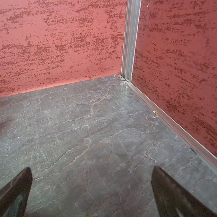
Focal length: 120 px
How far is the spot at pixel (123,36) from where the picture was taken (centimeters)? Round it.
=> Approximately 45cm.
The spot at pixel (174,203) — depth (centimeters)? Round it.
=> Roughly 8cm from the viewpoint.
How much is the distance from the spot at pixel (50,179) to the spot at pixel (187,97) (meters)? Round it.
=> Just about 0.33m.
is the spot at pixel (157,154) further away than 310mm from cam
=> No
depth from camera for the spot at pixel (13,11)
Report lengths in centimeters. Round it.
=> Roughly 28cm.
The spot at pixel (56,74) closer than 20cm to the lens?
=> No
